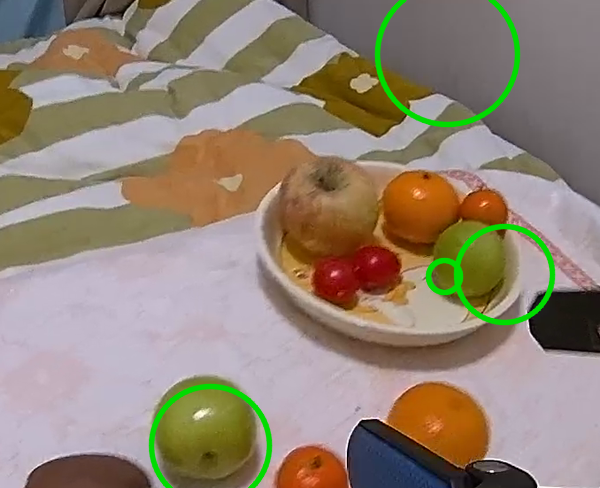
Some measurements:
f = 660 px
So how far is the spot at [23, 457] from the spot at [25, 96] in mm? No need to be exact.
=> ~761 millimetres.
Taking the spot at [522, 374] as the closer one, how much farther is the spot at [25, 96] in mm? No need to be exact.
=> ~526 millimetres.
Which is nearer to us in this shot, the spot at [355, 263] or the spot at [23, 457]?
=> The spot at [23, 457].
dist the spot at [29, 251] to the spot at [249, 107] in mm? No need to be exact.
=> ~427 millimetres.
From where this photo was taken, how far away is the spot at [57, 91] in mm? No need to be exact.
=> ~956 millimetres.
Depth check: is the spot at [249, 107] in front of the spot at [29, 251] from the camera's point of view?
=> No.
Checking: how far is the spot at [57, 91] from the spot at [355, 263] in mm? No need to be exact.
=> ~691 millimetres.
